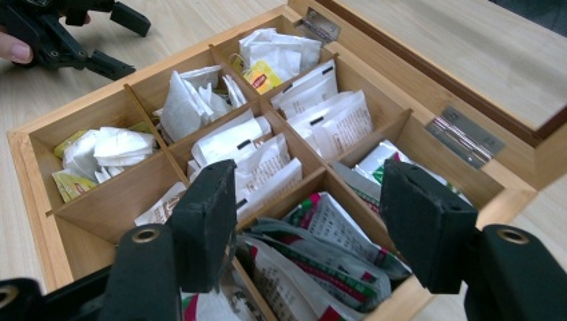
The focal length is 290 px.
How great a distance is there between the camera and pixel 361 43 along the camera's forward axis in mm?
210

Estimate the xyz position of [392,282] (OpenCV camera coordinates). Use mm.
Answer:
(52, 58, 136)

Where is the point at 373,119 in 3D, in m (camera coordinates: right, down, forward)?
(0.067, -0.030, 0.213)

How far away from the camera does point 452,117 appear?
177mm

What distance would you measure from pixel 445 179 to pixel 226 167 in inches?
5.92

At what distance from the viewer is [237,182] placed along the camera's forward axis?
0.582 feet

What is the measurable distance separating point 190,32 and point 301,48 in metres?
0.201

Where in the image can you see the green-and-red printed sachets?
(321, 261)

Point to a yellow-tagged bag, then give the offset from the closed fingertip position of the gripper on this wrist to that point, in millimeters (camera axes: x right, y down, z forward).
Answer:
(264, 75), offset (-23, -72, 111)

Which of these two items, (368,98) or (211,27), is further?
(211,27)

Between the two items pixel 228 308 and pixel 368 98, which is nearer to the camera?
pixel 228 308

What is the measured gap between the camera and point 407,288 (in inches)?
5.15

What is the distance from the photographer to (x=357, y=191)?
161 mm

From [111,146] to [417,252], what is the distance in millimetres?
200

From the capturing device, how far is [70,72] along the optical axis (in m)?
0.328

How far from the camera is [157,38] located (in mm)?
358

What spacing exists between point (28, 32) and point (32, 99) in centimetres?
8.5

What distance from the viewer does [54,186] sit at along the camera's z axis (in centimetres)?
17.8

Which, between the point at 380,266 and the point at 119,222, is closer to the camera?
the point at 380,266
